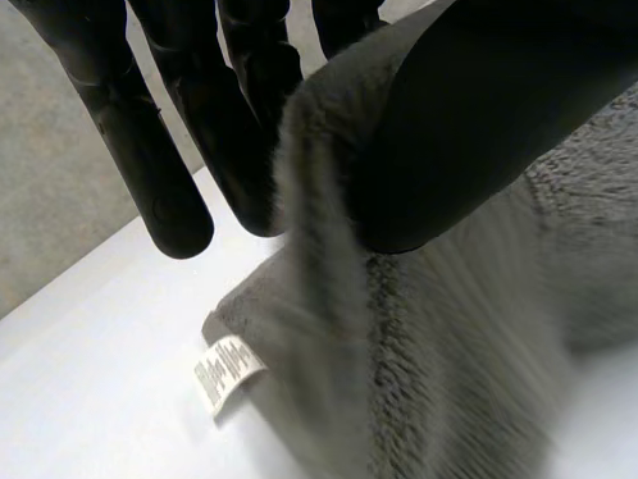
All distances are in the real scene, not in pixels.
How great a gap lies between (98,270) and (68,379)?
0.21 meters

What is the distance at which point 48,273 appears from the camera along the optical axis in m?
0.70

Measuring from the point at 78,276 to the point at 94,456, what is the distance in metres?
0.37

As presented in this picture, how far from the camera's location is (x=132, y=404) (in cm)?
35.9

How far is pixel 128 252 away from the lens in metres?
0.62

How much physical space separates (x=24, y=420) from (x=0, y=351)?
209 millimetres

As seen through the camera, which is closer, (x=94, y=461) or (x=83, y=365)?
(x=94, y=461)

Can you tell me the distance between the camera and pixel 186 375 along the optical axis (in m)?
0.35

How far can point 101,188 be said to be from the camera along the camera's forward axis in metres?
0.70

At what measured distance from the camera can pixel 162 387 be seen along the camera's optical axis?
355 mm

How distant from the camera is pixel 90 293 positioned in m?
0.58

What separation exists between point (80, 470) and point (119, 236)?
1.362ft

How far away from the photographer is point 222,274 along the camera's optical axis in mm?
442

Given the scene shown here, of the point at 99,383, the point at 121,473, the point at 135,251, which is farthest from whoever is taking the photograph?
the point at 135,251

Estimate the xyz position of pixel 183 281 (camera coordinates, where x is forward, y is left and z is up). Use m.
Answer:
(0.474, 0.127, -0.039)

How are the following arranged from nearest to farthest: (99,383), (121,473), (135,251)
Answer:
(121,473) → (99,383) → (135,251)

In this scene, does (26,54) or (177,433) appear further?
(26,54)

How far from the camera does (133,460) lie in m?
0.31

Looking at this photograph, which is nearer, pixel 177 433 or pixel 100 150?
pixel 177 433

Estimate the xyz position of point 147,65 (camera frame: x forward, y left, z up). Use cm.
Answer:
(67.4, 22.9, 23.3)

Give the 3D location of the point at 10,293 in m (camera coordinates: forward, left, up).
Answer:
(0.686, 0.420, -0.074)

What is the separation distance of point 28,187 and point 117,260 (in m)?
0.17

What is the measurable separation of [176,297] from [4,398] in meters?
0.20
